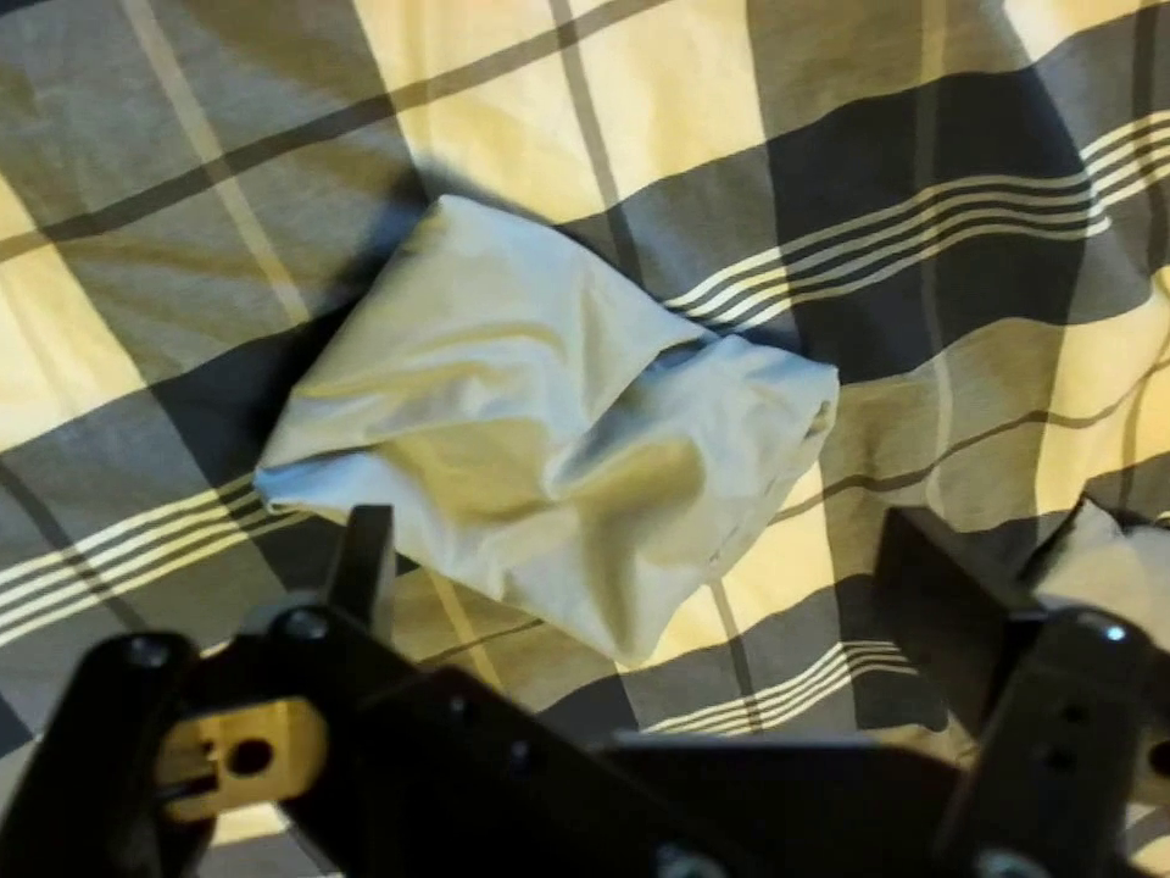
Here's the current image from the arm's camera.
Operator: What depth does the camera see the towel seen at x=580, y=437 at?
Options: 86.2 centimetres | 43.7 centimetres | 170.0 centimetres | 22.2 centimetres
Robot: 43.7 centimetres
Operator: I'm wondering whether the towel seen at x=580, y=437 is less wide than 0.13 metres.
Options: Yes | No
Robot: No
